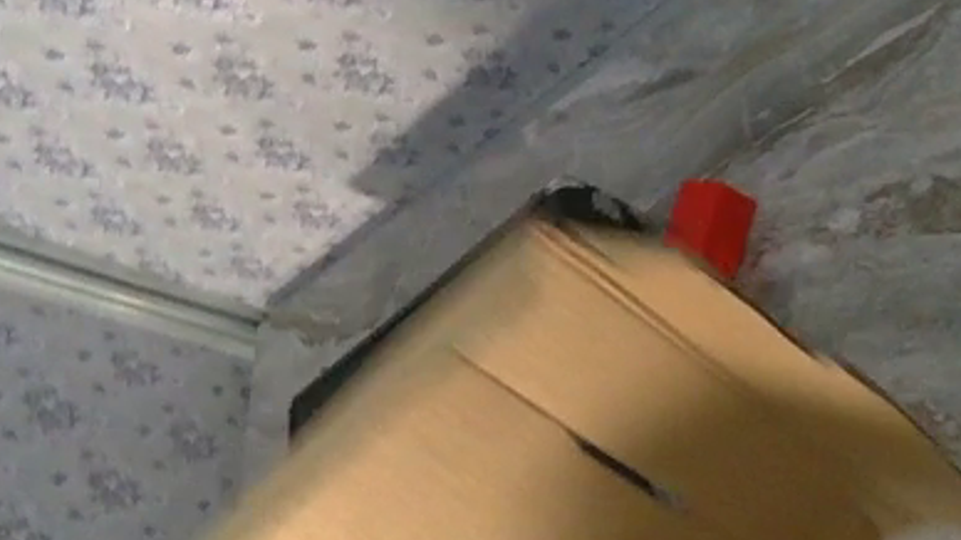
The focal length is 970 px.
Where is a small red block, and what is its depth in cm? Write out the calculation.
Location: (709, 219)
Endpoints: (674, 205), (747, 242)
Apparent size = sqrt((747 - 674)^2 + (242 - 205)^2) = 82 px
Actual size ≈ 4.1 cm
Depth = focal length * actual size / apparent size = 970 * 4.1 / 82 = 48.5 cm
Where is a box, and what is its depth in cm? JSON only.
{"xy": [583, 449], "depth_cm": 21.7}
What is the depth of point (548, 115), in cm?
67.2
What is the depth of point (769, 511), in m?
0.244
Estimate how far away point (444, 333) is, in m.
0.197
